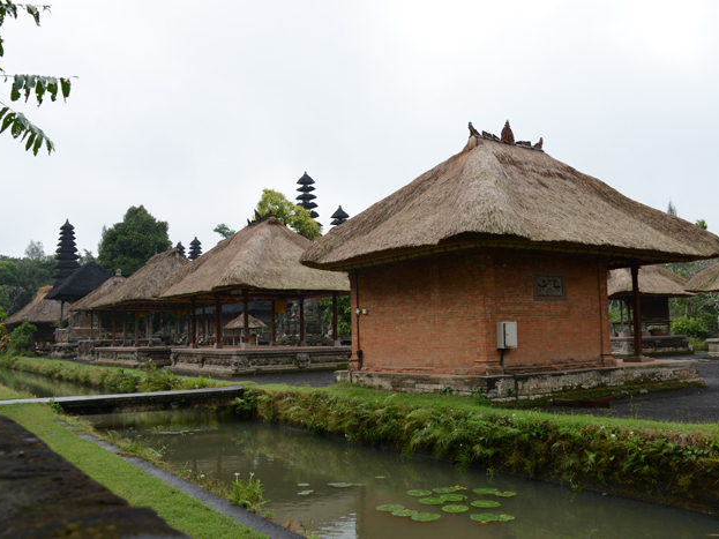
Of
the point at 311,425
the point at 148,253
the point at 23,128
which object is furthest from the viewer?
the point at 148,253

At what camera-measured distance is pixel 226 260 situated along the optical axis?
21075 millimetres

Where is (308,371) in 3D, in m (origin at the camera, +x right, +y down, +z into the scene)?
(-1.80, 3.61, 20.20)

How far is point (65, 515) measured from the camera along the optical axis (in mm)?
1320

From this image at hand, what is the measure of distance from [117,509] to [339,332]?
2778cm

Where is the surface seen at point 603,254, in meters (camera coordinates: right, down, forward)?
(5.17, -0.32, 11.90)

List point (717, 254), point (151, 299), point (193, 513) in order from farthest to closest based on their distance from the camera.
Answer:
point (151, 299) → point (717, 254) → point (193, 513)

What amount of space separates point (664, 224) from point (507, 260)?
17.3 feet

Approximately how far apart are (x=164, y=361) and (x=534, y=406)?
20.2 meters

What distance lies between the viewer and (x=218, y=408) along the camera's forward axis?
43.0ft

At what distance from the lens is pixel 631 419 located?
7254 mm

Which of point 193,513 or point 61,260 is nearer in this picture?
point 193,513

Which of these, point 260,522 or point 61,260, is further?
point 61,260

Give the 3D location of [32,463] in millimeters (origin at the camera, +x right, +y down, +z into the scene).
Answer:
(-1022, 607, 1799)

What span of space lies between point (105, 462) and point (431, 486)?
157 inches

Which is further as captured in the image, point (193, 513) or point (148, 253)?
point (148, 253)

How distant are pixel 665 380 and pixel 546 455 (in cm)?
688

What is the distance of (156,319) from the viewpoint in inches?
1517

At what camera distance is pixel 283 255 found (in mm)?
21496

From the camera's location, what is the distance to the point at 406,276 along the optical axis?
39.9ft

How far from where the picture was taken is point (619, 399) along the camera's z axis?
36.1ft

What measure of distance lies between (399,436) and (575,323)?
4.86m

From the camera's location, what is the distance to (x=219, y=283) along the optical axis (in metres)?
18.6
